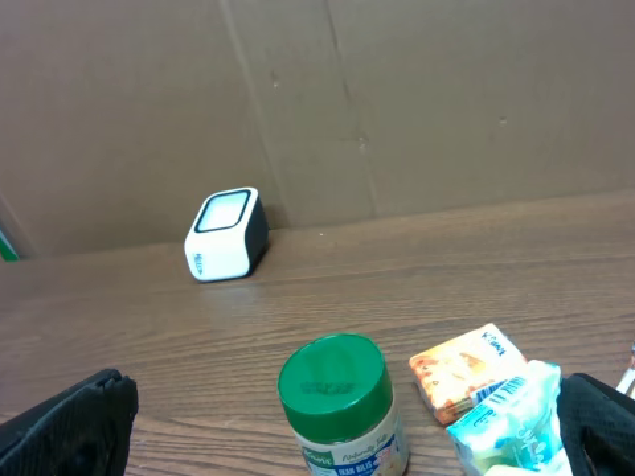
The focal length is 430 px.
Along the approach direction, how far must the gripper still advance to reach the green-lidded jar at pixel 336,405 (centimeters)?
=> roughly 9.9 centimeters
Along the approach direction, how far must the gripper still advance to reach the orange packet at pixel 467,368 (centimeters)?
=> roughly 16.8 centimeters
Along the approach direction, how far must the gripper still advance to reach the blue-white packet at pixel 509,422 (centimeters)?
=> roughly 10.1 centimeters
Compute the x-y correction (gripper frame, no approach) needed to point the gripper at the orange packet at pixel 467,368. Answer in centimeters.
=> 8.0 centimeters right and 14.2 centimeters down
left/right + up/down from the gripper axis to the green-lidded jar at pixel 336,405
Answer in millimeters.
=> 10 millimeters left and 107 millimeters down
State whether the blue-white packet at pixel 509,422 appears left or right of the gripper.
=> right
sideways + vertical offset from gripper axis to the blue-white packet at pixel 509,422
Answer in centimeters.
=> 8.5 centimeters right and 12.1 centimeters down
